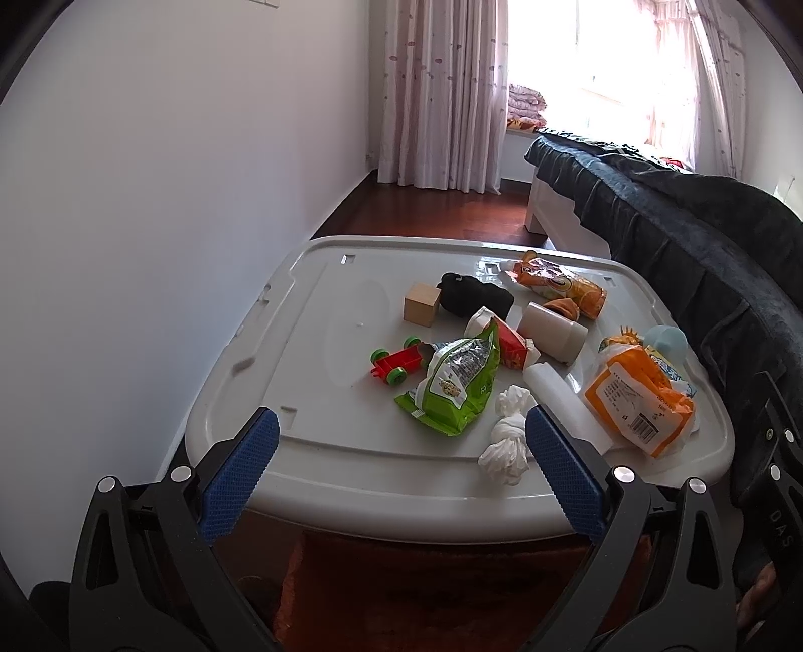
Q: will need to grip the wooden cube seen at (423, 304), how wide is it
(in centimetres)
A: 4.1 cm
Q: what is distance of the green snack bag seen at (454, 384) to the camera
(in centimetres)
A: 25.1 cm
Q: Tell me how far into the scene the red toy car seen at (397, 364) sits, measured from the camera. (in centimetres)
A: 29.6 cm
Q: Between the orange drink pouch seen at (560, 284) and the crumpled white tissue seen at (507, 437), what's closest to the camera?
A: the crumpled white tissue
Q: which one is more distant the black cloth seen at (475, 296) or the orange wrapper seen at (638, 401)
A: the black cloth
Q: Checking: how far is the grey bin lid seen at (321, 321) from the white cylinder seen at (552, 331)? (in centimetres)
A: 26.7 cm
